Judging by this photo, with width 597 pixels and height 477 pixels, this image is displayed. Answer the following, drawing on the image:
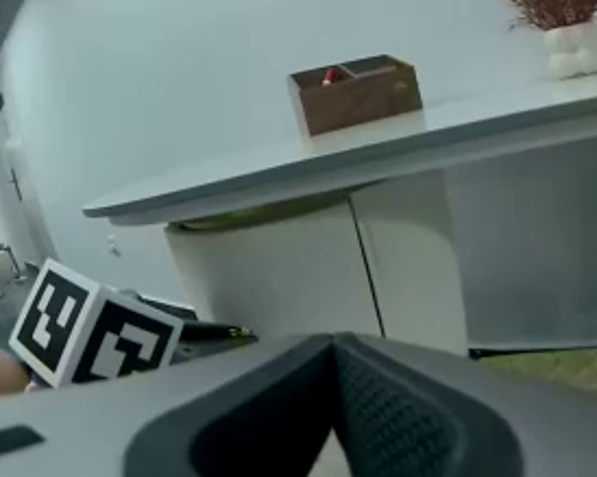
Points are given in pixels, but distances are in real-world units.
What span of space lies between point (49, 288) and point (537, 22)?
0.701 metres

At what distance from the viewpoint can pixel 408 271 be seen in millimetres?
345

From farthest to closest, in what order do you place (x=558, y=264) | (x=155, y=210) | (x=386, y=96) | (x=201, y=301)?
1. (x=558, y=264)
2. (x=386, y=96)
3. (x=201, y=301)
4. (x=155, y=210)

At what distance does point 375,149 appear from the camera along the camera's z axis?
7.16 inches

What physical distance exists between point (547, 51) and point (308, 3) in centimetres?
57.6

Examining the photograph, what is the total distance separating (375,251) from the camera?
318 mm

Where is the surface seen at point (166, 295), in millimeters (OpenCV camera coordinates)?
(-670, 301, 1668)

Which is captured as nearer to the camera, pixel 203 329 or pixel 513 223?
pixel 203 329

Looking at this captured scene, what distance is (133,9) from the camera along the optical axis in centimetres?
103.4

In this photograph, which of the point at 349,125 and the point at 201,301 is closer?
the point at 201,301

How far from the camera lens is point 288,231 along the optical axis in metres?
0.308

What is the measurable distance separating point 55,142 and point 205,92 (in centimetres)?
159.6

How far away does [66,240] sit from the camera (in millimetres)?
2366

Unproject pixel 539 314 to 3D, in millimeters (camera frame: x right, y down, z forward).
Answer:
(597, 218, 718)

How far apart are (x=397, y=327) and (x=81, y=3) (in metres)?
1.931

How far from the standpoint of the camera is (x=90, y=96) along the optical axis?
1428mm

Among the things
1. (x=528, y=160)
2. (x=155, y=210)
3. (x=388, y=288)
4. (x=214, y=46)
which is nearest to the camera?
(x=155, y=210)

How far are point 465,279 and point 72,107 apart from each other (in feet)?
6.716

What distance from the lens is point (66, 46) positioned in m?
1.434

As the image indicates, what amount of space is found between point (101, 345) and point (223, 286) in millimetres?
165

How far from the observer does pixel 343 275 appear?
323 millimetres

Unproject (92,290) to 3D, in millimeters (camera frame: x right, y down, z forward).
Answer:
(-120, 34, 182)

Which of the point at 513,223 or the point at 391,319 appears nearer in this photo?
the point at 391,319
